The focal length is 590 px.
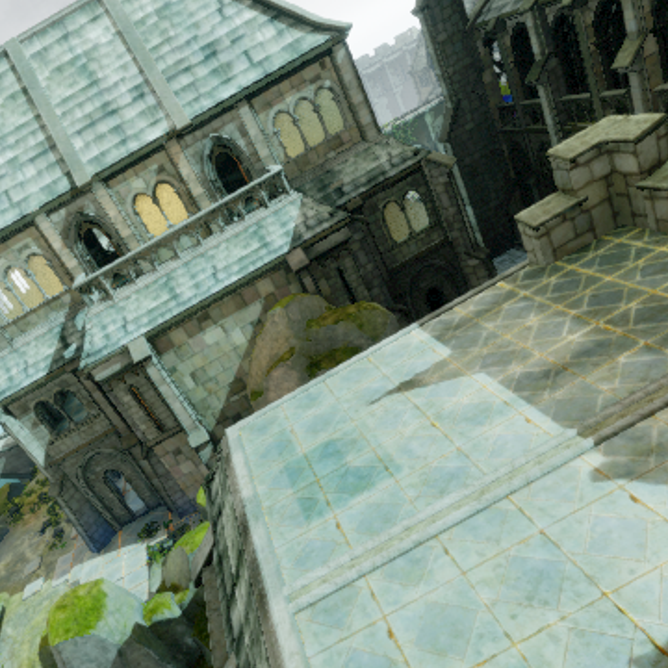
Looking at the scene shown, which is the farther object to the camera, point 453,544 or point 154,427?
point 154,427

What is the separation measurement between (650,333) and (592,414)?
6.01ft

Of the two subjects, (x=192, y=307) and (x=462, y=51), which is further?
(x=462, y=51)

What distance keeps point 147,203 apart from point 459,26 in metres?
19.5

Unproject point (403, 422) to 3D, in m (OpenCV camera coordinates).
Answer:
(1.08, 1.43, 9.46)

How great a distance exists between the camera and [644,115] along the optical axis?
1121 centimetres

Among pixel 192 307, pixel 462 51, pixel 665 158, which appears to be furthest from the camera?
pixel 462 51

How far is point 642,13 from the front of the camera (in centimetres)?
2353

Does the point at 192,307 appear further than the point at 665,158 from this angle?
Yes

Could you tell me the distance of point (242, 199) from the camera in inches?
916

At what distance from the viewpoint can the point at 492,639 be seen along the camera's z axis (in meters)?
5.62

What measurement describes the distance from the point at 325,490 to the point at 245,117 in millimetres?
19529

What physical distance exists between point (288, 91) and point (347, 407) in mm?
18121

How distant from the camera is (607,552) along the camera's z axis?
6.00 metres

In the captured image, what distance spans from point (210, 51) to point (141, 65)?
9.17ft

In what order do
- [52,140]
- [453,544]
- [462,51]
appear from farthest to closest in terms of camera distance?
[462,51] > [52,140] > [453,544]

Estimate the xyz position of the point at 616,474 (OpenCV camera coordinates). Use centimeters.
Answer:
(316, 161, 684)

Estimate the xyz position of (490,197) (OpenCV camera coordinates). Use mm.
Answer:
(8991, -7747, 36950)

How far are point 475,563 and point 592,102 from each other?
26442mm

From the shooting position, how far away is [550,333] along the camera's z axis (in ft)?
32.6

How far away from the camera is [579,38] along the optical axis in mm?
26939

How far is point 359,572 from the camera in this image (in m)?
6.99

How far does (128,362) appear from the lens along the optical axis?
22.6 metres
